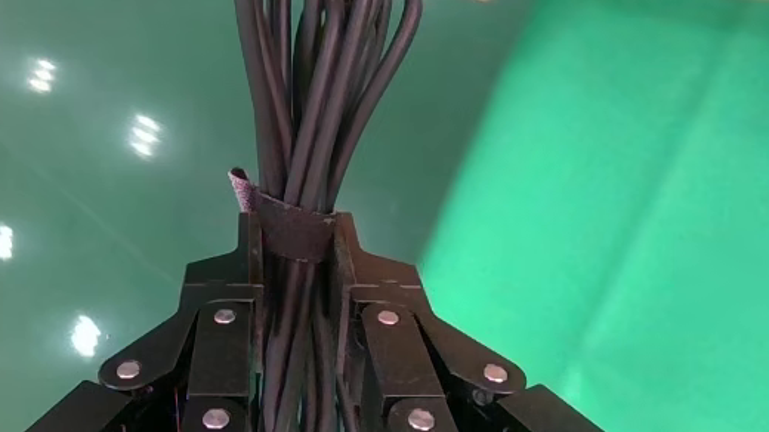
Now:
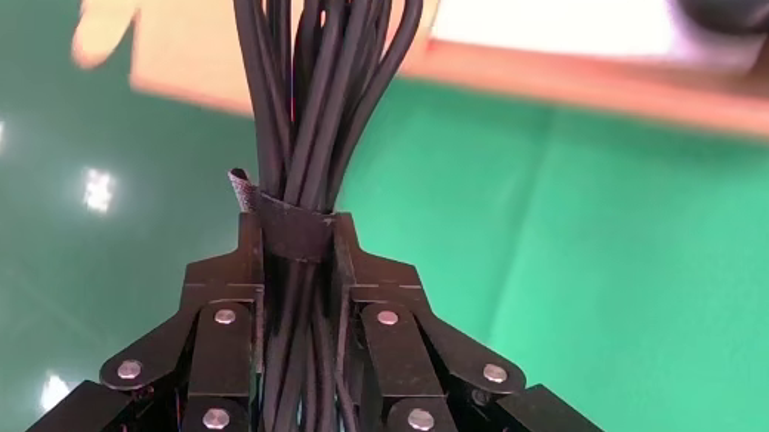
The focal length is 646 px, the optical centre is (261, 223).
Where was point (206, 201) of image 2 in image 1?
hidden
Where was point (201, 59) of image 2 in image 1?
out of view
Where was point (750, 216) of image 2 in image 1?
out of view
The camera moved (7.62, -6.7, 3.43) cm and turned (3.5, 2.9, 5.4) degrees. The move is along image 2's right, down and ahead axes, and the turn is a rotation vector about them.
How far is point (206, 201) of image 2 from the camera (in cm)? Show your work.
Match in image 1: hidden, so can't triangulate
Depth ≈ 44.9 cm
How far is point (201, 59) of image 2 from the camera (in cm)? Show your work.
Match in image 1: out of view, so can't triangulate
Depth ≈ 37.1 cm
